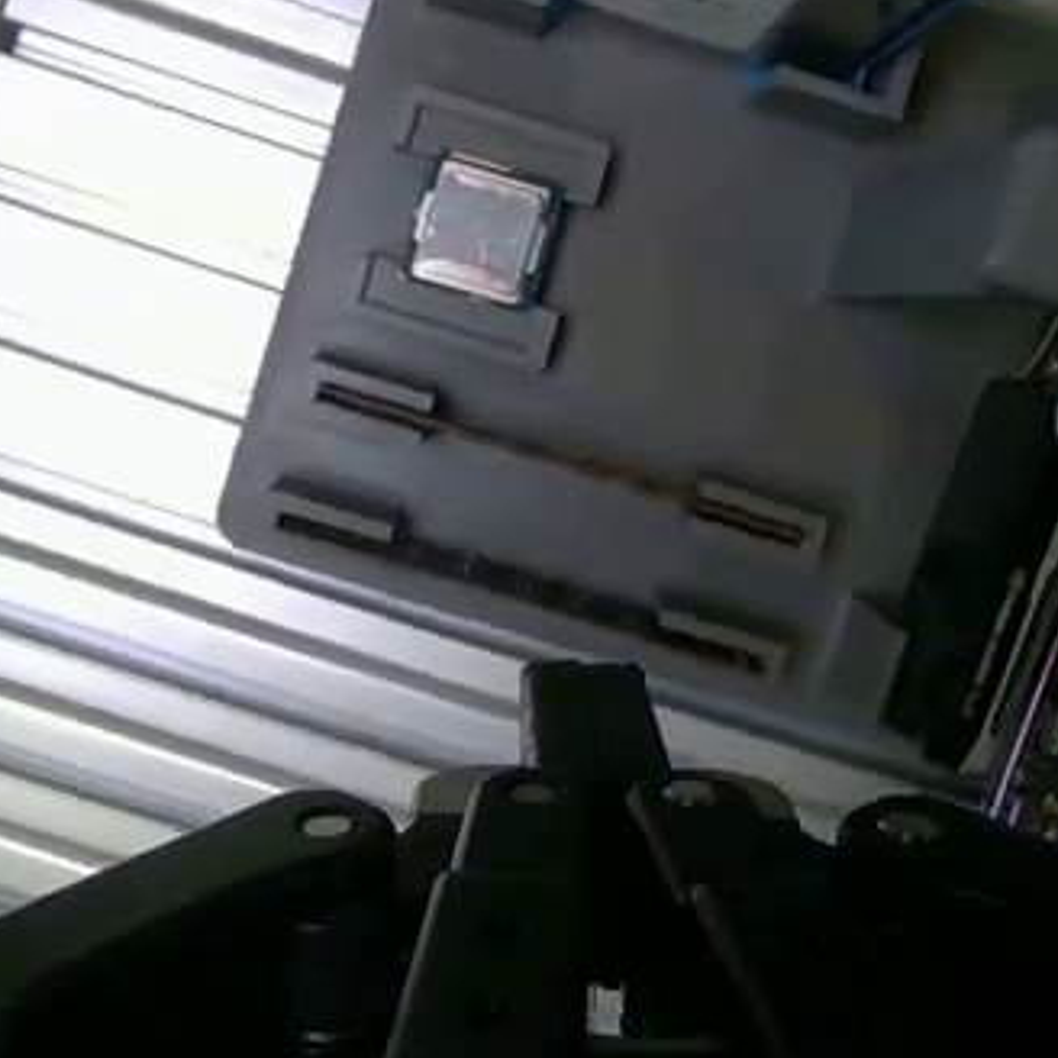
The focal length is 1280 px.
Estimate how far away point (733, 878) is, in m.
0.098
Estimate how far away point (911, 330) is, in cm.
35.4
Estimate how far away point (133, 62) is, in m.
0.357
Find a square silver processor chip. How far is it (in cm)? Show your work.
Location: (479, 237)
Edges: (417, 211), (544, 248)
Span in the image = √((544 - 417)² + (248 - 211)²) = 132 px
Real span ≈ 3.5 cm
Distance from the camera = focal length · real span / span in the image = 1280 · 3.5 / 132 = 33.9 cm
